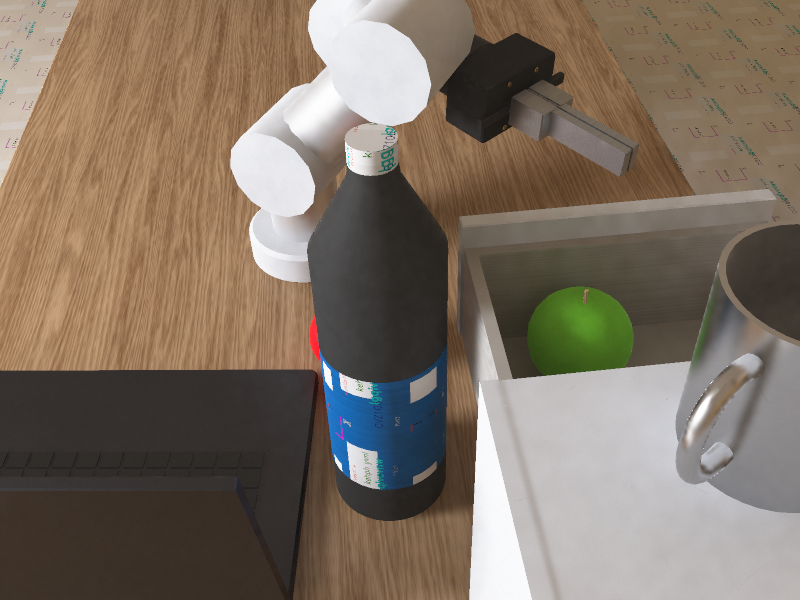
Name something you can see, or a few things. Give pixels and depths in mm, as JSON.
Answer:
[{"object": "bottle", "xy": [382, 332], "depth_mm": 540}]

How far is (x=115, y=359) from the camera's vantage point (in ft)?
2.661

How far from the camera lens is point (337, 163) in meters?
0.829

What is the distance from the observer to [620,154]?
696 mm

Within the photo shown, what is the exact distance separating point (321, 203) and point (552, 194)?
27.8cm

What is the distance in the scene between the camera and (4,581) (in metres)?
0.570

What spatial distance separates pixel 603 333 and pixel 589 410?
4.94 inches

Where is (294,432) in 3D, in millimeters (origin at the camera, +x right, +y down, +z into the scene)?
(-86, 109, 726)

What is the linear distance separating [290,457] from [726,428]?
0.403 meters

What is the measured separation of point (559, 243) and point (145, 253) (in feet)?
1.644

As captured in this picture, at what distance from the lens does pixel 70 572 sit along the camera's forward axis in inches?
21.79

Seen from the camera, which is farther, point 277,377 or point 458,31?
point 277,377

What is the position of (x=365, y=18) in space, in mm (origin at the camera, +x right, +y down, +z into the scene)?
(-26, -212, 668)

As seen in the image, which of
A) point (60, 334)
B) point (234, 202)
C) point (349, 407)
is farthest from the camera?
point (234, 202)

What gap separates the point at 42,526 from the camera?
49.0cm

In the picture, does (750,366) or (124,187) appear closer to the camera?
(750,366)

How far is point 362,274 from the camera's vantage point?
517 millimetres

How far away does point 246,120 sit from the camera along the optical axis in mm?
1119
